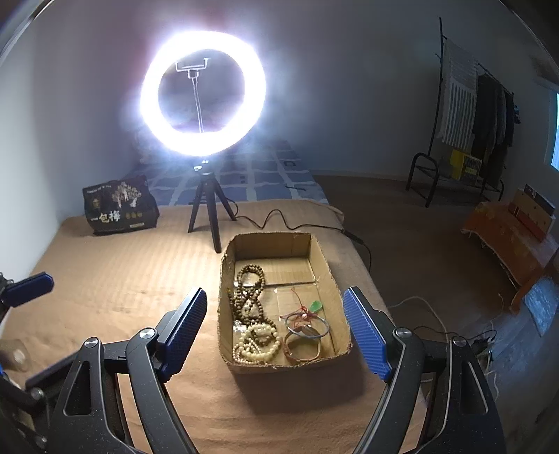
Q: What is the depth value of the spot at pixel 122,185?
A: 0.462 m
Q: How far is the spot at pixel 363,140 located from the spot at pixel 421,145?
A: 0.656 m
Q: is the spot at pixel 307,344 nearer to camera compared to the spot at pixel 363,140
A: Yes
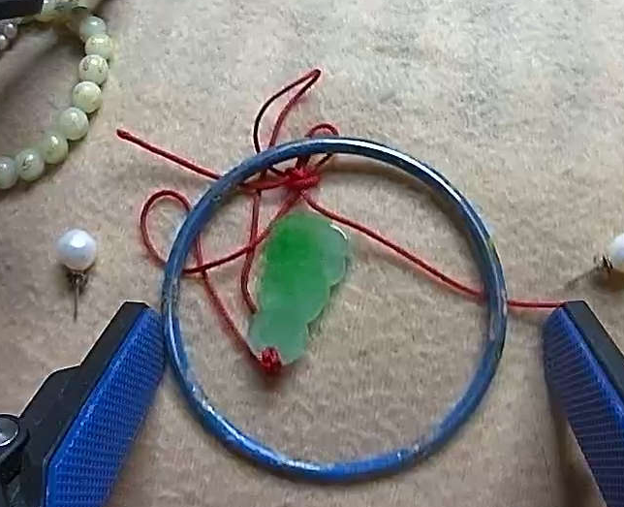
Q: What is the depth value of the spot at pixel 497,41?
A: 0.130 m
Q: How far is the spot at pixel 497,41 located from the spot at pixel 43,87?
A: 0.117 m
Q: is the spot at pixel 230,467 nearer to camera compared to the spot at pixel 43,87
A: Yes
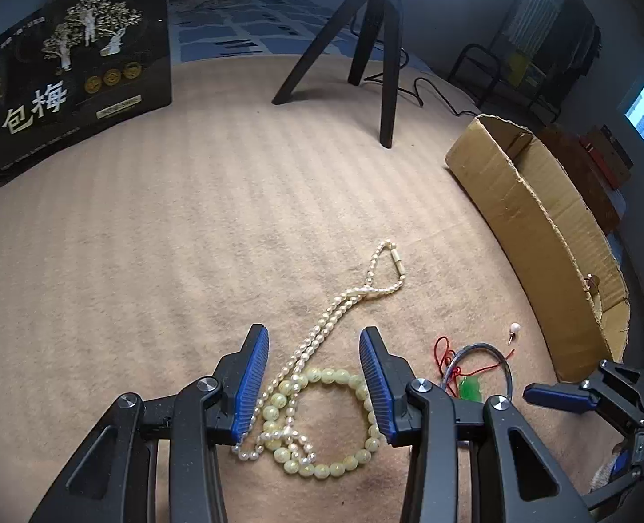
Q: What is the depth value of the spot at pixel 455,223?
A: 0.207 m
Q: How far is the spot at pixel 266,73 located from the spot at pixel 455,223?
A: 0.268 m
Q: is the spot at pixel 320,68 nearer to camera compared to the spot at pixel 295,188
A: No
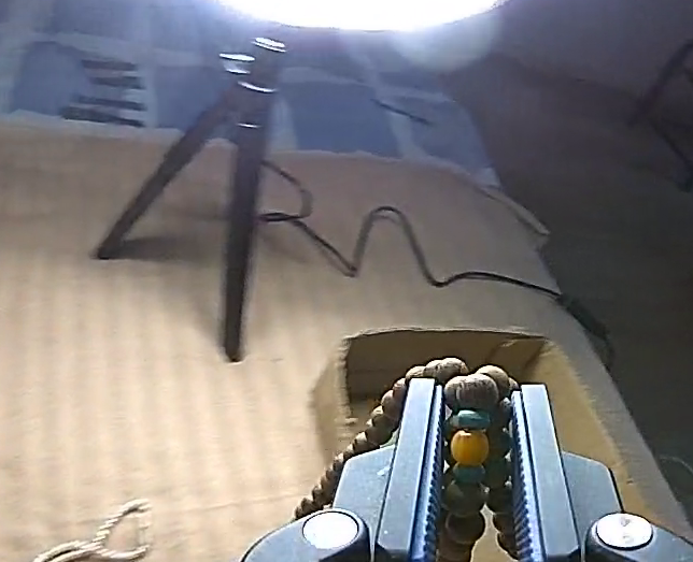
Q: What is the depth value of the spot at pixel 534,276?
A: 0.604 m
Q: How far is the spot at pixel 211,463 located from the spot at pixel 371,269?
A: 0.223 m
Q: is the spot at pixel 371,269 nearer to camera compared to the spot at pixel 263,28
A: No
